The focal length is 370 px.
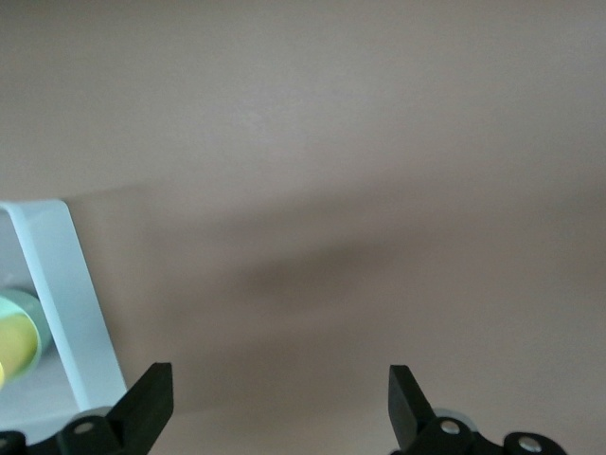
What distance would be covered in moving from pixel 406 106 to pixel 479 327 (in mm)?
325

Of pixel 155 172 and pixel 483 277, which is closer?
pixel 155 172

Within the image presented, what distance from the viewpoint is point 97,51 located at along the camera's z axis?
42.1 centimetres

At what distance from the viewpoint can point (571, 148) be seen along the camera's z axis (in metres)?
0.469

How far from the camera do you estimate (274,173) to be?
46.2cm

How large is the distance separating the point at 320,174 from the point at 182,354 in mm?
316

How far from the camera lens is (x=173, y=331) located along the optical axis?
506 mm

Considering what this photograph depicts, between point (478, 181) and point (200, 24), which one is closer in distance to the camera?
point (200, 24)

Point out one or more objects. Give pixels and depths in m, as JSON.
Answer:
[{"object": "mint bowl", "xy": [37, 318], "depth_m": 0.454}]

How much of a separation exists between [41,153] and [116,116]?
0.106 meters

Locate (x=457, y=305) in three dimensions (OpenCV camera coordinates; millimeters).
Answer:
(214, 104, 514)

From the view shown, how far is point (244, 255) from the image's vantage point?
48.5 centimetres

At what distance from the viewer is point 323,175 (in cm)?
46.6

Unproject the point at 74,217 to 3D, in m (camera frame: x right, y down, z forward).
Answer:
(-0.295, -0.018, 0.463)

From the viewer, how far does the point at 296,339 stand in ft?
1.699

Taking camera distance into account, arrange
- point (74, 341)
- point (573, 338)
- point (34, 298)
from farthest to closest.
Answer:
point (573, 338), point (34, 298), point (74, 341)

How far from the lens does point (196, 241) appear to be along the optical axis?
1.567 ft

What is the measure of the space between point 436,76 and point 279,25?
0.195m
